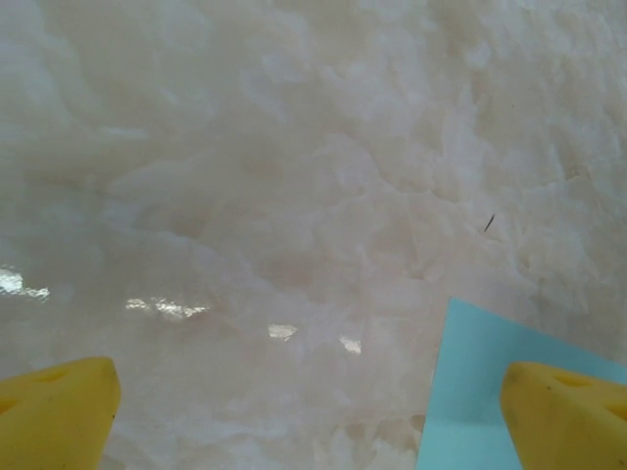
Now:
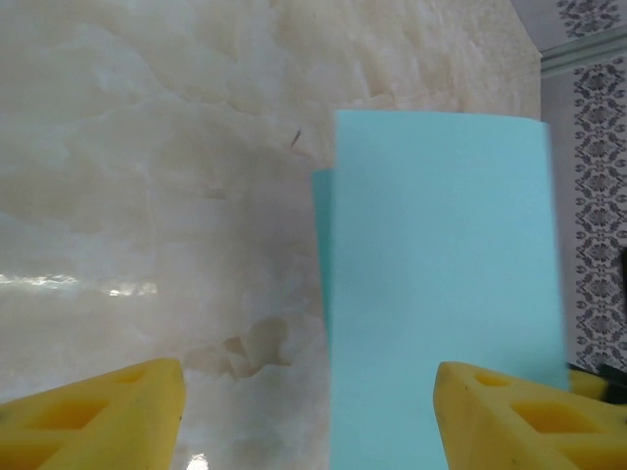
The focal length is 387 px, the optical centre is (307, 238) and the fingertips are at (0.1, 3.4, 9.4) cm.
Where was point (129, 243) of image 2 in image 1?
[346, 314]
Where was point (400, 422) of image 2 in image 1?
out of view
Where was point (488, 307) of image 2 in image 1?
out of view
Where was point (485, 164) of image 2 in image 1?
out of view
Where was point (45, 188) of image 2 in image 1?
[294, 264]
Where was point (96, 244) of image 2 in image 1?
[323, 312]
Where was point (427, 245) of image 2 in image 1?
out of view
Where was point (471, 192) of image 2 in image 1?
out of view
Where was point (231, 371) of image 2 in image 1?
[415, 449]
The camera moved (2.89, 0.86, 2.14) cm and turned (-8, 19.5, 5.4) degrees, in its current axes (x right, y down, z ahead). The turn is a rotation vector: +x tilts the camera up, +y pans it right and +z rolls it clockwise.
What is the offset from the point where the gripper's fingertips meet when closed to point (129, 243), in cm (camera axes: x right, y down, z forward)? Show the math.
Match in image 1: (346, 314)
Lens distortion: small
Without the rotation = (346, 314) rotated by (8, -19.5, -5.4) degrees = (217, 262)
Disparity in x = 217 − 129 = 88 px
Pixels from centre = 217 − 307 = -90 px
Depth = (focal length × move right − pixels from centre × move ahead) ÷ disparity = (387 × 2.89 − (-90) × 2.14) ÷ 88 = (1118.43 − (-192.6)) ÷ 88 = 1311.03 ÷ 88 = 14.9 cm
Right of the camera = (x − centre x) × depth ÷ focal length = (129 − 307) × 14.9 ÷ 387 = -6.9 cm
Down from the camera = (y − centre y) × depth ÷ focal length = (243 − 238) × 14.9 ÷ 387 = 0.2 cm
Offset = (right, down, depth) − fingertips = (-6.9, 0.2, 14.9) − (0.1, 3.4, 9.4) = (-7.0, -3.2, 5.5) cm
Between the fingers? no
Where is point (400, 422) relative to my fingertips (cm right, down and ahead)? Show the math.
Match in image 1: out of view, so can't triangulate
Estimated depth ≈ 13.9 cm
Right of the camera = (x − centre x) × depth ÷ focal length = (400 − 307) × 13.9 ÷ 387 = 3.3 cm
Down from the camera = (y − centre y) × depth ÷ focal length = (422 − 238) × 13.9 ÷ 387 = 6.6 cm
Offset = (right, down, depth) − fingertips = (3.3, 6.6, 13.9) − (0.1, 3.4, 9.4) = (3.2, 3.2, 4.5) cm
Between the fingers? no
